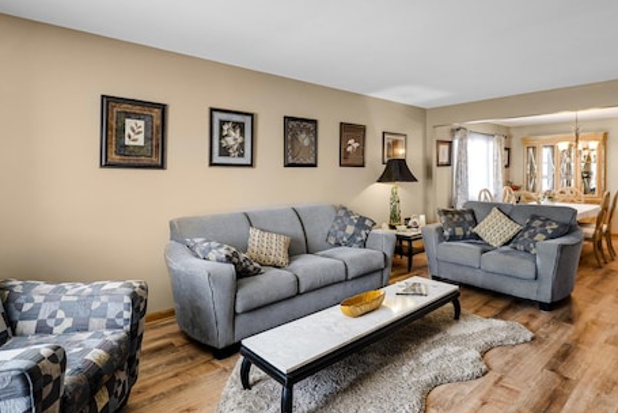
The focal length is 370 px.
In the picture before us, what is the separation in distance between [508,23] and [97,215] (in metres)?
3.47

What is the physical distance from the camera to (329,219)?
4.26m

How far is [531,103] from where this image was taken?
450 cm

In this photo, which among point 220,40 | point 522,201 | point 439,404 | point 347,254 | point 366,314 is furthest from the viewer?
point 522,201

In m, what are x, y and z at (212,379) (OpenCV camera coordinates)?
(-0.58, 1.07, 2.48)

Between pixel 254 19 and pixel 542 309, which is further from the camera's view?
pixel 542 309

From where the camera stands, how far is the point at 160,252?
350 cm

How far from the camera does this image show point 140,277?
3415mm

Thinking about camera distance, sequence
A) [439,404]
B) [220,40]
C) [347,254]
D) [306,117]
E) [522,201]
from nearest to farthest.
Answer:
1. [439,404]
2. [220,40]
3. [347,254]
4. [306,117]
5. [522,201]

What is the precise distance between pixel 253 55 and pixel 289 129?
1.00 m

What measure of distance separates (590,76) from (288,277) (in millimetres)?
3873

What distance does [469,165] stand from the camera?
6.93 m

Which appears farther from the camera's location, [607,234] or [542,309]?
[607,234]

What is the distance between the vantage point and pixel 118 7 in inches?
101

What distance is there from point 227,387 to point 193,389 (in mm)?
210

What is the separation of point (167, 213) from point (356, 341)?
7.02ft

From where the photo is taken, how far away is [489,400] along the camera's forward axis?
2.06 metres

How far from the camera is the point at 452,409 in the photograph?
2.00 m

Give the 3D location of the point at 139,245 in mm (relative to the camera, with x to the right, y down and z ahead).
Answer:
(-1408, 315, 3382)

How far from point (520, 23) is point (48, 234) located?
12.4 feet

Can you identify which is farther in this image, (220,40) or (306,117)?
(306,117)

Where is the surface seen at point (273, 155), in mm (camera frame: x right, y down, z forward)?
(-360, -570, 4142)

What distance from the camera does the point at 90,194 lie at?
3139 mm
